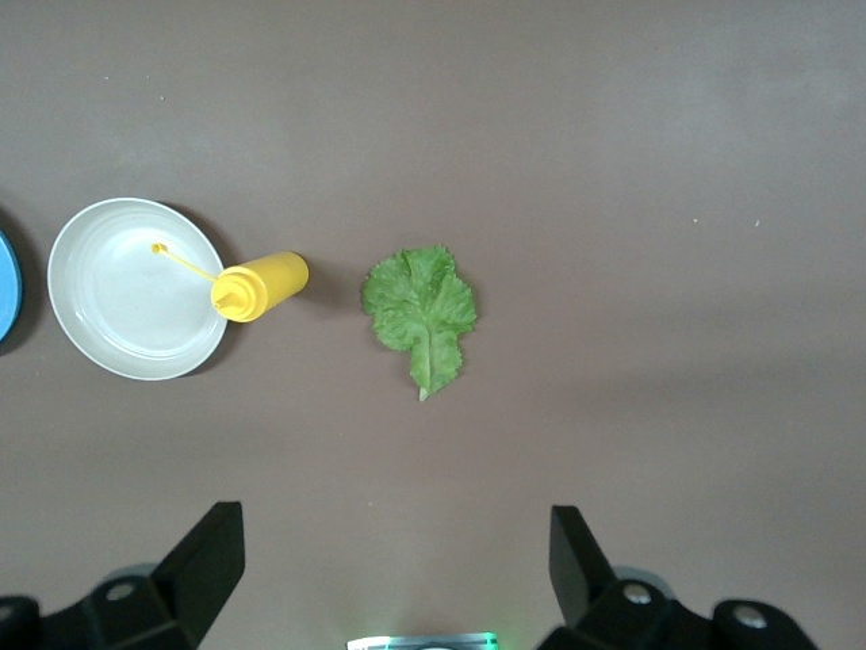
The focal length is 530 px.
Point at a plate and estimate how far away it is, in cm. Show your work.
Position in the image: (130, 308)
Edge pixels: (131, 197), (140, 378)
Span in the image = √((140 - 131)² + (378 - 197)²) = 181 px
True span ≈ 20.0 cm
Depth = focal length · true span / span in the image = 530 · 20.0 / 181 = 58.6 cm
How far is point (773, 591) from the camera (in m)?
0.645
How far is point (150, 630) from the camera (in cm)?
9.2
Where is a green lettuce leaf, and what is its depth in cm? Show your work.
Position in the image: (416, 298)
Edge pixels: (393, 256), (457, 374)
Span in the image = √((457 - 393)² + (374 - 256)²) = 134 px
True span ≈ 14.7 cm
Depth = focal length · true span / span in the image = 530 · 14.7 / 134 = 58.1 cm
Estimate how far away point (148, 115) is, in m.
0.542
